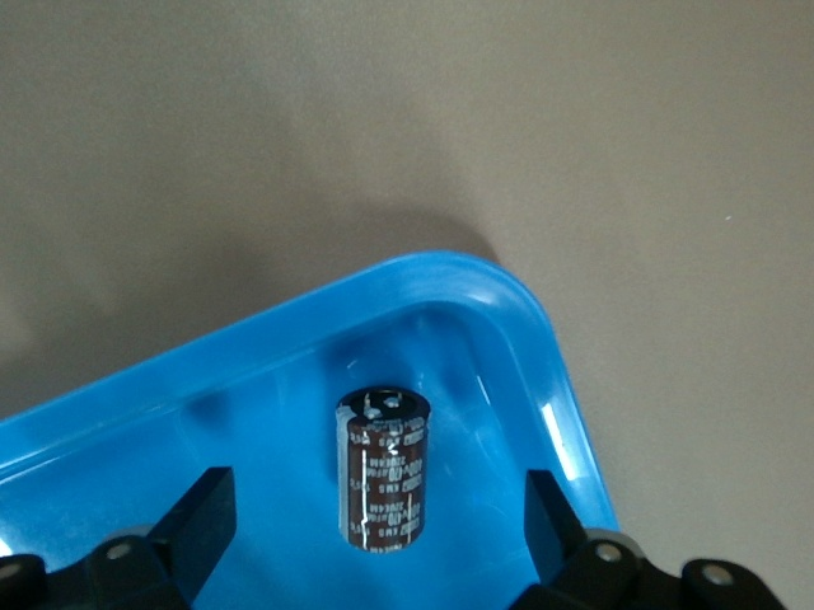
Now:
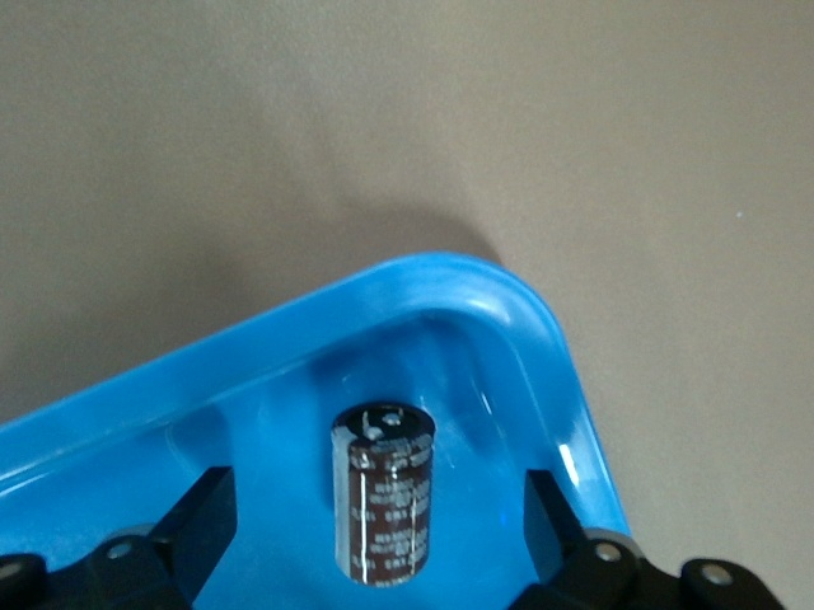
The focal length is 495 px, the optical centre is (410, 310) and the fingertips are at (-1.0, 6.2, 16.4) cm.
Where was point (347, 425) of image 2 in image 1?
[350, 405]
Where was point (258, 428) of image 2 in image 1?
[268, 409]
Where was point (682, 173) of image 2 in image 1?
[676, 178]
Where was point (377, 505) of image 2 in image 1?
[372, 478]
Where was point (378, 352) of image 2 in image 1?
[382, 340]
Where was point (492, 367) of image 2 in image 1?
[488, 357]
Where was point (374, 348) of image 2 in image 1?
[378, 337]
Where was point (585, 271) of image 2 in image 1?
[584, 268]
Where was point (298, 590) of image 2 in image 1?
[300, 555]
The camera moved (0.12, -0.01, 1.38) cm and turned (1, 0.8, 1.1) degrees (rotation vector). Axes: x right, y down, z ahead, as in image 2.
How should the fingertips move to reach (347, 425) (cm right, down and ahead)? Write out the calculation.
Same point in image 1: (350, 405)
Lens distortion: small
With the camera's turn undone = (350, 405) rotated by (-1, -0.8, -1.1) degrees = (345, 415)
Parallax in y = 415 − 425 = -10 px
Pixels from centre = 415 − 310 = 105 px
Depth = (focal length × move down − pixels from centre × move ahead) ÷ parallax = (495 × (-0.01) − 105 × 1.38) ÷ (-10) = (-4.95 − 144.9) ÷ (-10) = -149.85 ÷ (-10) = 15.0 cm
Right of the camera = (x − centre x) × depth ÷ focal length = (347 − 410) × 15.0 ÷ 495 = -1.9 cm
Down from the camera = (y − centre y) × depth ÷ focal length = (425 − 310) × 15.0 ÷ 495 = 3.5 cm
From the fingertips = (right, down, depth) − fingertips = (-1.9, 3.5, 15.0) − (-1.0, 6.2, 16.4) = (-0.9, -2.7, -1.4) cm
If I closed now, would that point be between the fingertips? no
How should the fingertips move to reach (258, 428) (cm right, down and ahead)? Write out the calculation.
Same point in image 1: (268, 409)
Lens distortion: small
With the camera's turn undone = (268, 409) rotated by (-1, -0.8, -1.1) degrees = (262, 421)
Parallax in y = 421 − 428 = -7 px, too small to triangulate
Depth by eye ≈ 15.7 cm
Right of the camera = (x − centre x) × depth ÷ focal length = (258 − 410) × 15.7 ÷ 495 = -4.8 cm
Down from the camera = (y − centre y) × depth ÷ focal length = (428 − 310) × 15.7 ÷ 495 = 3.7 cm
From the fingertips = (right, down, depth) − fingertips = (-4.8, 3.7, 15.7) − (-1.0, 6.2, 16.4) = (-3.8, -2.5, -0.7) cm
If I closed now, would that point be between the fingertips? no
